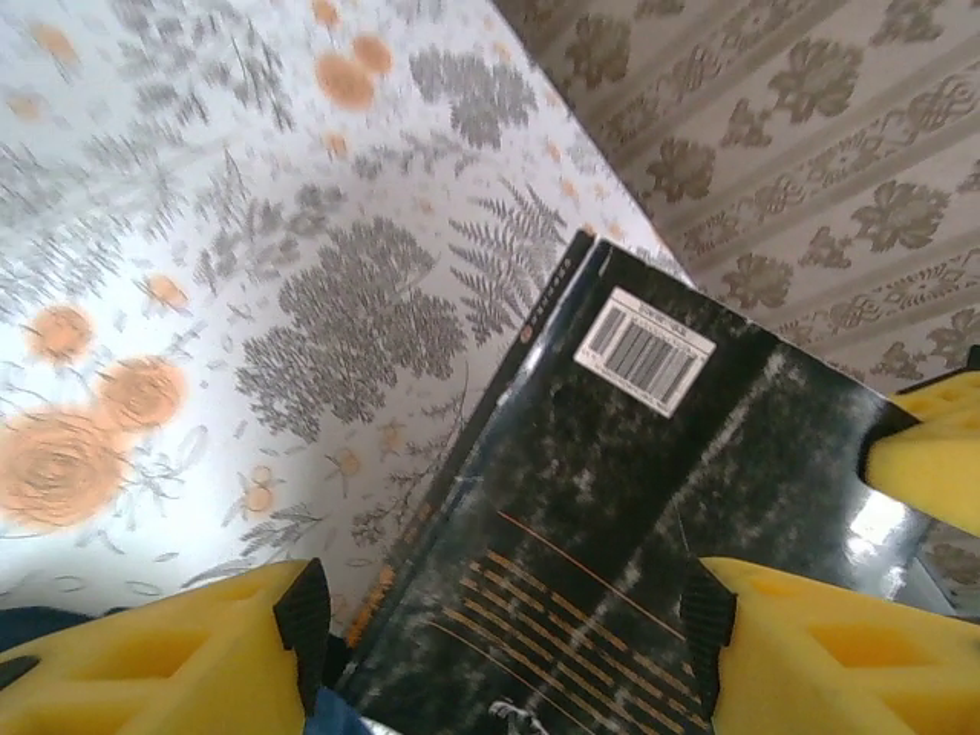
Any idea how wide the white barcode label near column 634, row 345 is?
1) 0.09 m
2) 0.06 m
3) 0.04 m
3
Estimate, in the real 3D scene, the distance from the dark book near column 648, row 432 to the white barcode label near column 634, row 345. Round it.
0.03 m.
